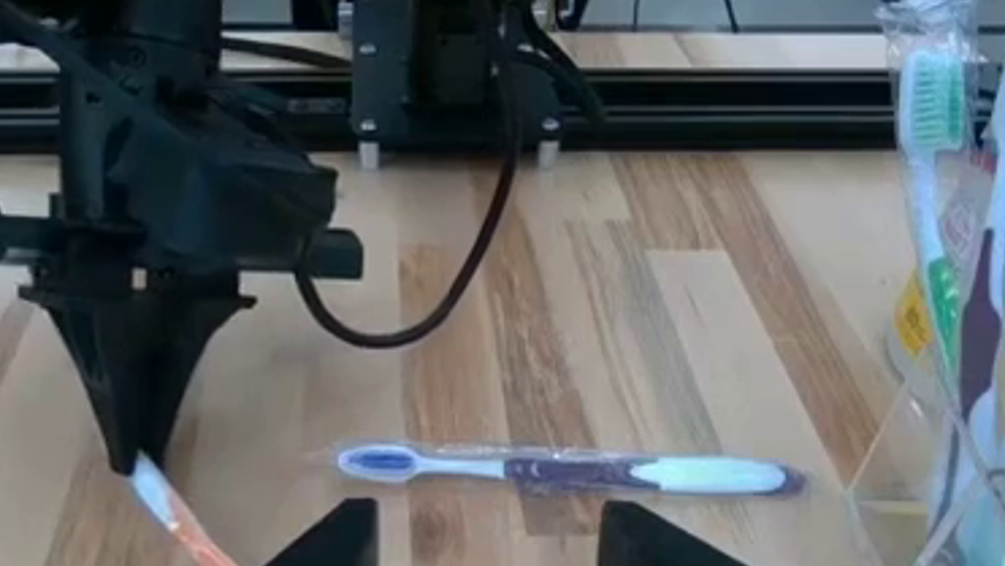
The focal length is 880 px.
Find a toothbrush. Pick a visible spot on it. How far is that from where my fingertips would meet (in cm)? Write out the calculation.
Where the fingertips would meet: at (489, 534), depth ≈ 10.9 cm
Toothbrush: at (386, 461), depth ≈ 35.0 cm
Ahead = object depth - fingertip depth = 35.0 - 10.9 = 24.1 cm
Right of the fingertips ≈ -1.8 cm
Down from the fingertips ≈ 1.2 cm
Straight-line distance = √(ahead² + right² + down²) = √(24.1² + (-1.8)² + 1.2²) = 24.2 cm
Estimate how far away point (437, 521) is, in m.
0.34
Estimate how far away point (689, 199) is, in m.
0.51
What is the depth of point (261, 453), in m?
0.36
